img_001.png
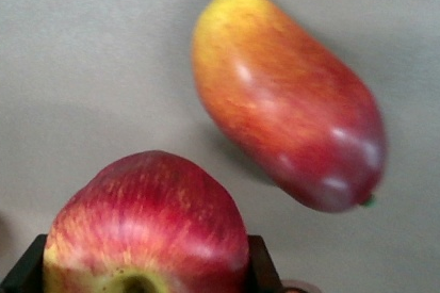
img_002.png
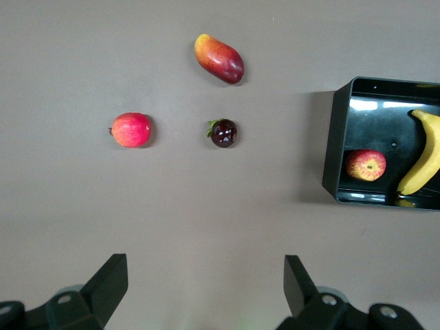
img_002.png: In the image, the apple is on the right.
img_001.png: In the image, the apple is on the left.
